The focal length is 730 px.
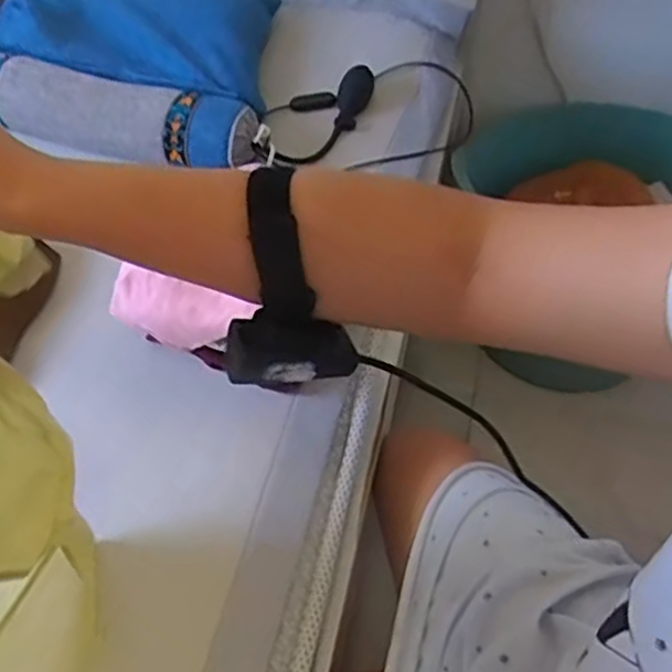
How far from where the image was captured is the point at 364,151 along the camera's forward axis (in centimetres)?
84.9

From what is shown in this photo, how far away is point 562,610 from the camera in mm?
520

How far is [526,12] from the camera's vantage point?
96.4cm

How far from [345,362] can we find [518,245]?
0.119 m

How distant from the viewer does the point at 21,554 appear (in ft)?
1.743

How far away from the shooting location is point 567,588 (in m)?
0.534

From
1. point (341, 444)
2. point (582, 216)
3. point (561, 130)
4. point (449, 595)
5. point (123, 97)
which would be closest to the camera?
point (582, 216)

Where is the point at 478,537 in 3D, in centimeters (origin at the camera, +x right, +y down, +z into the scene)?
(11.4, 16.3, 59.7)

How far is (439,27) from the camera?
0.972m

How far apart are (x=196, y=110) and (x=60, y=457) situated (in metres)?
0.447

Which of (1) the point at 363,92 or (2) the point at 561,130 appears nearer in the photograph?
(1) the point at 363,92

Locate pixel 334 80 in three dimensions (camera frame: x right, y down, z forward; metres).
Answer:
(-0.003, -0.357, 1.013)

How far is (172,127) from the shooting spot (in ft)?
2.693

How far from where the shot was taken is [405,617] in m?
0.589

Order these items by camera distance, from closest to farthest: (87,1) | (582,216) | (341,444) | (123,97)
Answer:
(582,216)
(341,444)
(123,97)
(87,1)

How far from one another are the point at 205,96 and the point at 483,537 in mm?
569

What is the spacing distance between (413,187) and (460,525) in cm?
34.5

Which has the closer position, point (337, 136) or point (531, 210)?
point (531, 210)

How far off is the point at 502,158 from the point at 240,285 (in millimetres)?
991

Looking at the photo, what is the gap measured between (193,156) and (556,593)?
0.588 meters

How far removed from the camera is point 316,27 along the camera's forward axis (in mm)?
995

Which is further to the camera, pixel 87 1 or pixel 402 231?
pixel 87 1

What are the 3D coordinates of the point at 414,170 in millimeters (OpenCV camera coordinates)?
(91, -196, 869)
